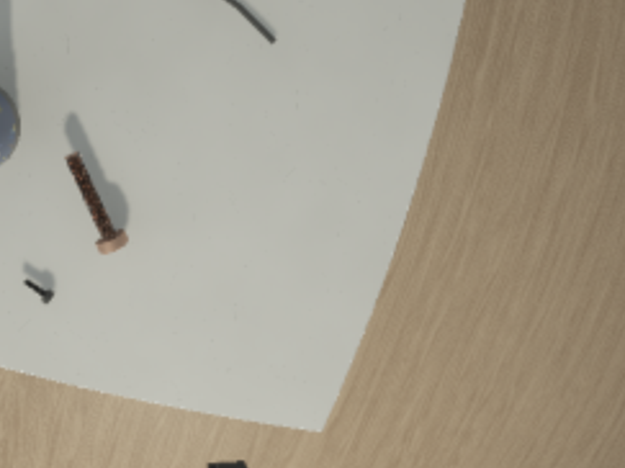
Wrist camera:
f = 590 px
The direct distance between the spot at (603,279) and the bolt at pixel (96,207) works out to one hundred sixty-two centimetres.
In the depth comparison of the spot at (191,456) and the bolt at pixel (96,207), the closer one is the bolt at pixel (96,207).
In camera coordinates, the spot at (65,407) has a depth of one hundred thirty-five centimetres.
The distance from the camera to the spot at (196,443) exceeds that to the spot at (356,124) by one hundred five centimetres.
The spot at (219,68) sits thirty-nine centimetres from the camera.
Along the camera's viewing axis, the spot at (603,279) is one hundred sixty-three centimetres out.
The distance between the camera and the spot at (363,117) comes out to forty-two centimetres.
